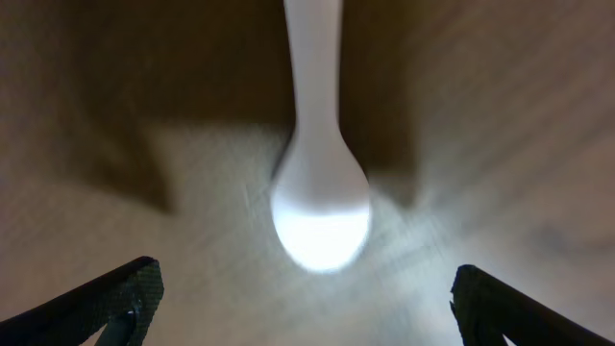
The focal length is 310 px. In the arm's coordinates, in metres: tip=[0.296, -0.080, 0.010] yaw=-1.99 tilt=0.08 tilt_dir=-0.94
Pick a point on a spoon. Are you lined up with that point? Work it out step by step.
Spoon: at (321, 187)
Spot straight below the gripper: (302, 253)
Gap right in the picture ~ 0.006 m
Gap up in the picture ~ 0.026 m
Picture right, in the arm's axes = (cos(yaw), sin(yaw)) = (cos(-1.99), sin(-1.99)) = (-0.407, -0.913)
Picture up, in the arm's axes = (-sin(yaw), cos(yaw)) = (0.913, -0.407)
Move = gap right * picture right + gap up * picture up = 0.006 * (-0.407, -0.913) + 0.026 * (0.913, -0.407) = (0.021, -0.016) m
Target = tip + move = (0.296, -0.080) + (0.021, -0.016) = (0.317, -0.096) m
Length of the move = sqrt(0.021**2 + (-0.016)**2) = 0.026 m
Lined up (within 0.02 m)? 0.026 >= 0.02, so no
